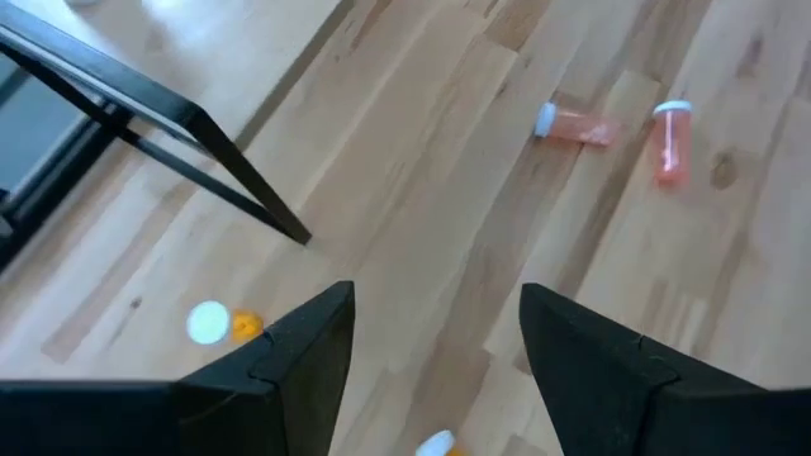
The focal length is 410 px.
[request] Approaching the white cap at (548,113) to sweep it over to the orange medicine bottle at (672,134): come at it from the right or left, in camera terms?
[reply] left
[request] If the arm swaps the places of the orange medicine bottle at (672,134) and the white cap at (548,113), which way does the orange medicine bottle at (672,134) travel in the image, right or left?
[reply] left
